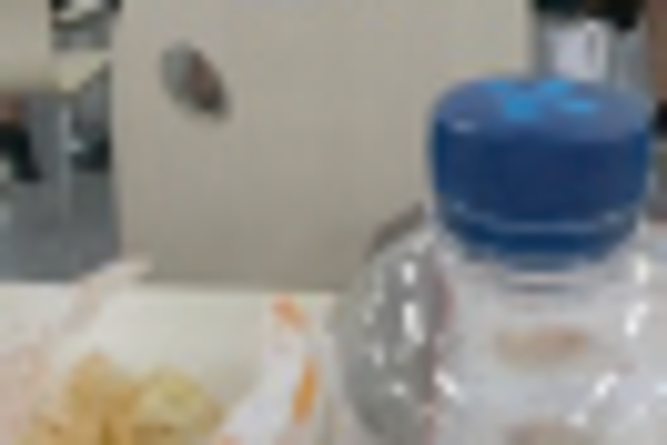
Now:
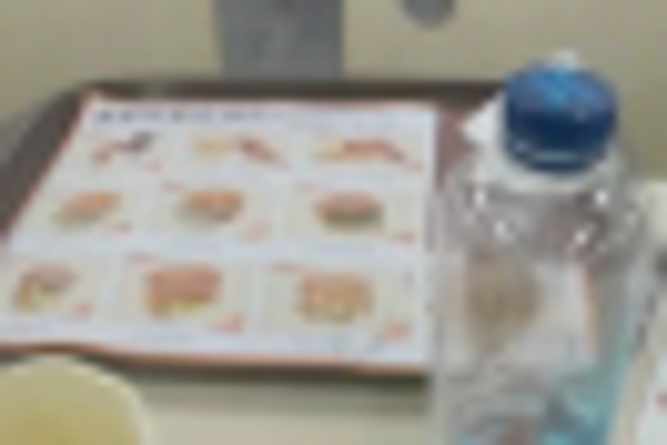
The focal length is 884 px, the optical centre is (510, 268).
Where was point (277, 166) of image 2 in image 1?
out of view
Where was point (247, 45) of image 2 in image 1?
hidden
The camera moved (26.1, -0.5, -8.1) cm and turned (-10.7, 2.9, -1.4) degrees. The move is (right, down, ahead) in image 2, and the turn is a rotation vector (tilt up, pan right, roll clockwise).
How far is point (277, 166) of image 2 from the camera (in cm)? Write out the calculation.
Match in image 1: out of view, so can't triangulate
Estimated depth ~ 55.2 cm
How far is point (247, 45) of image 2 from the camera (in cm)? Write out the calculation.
Match in image 1: hidden, so can't triangulate
Estimated depth ~ 248.6 cm
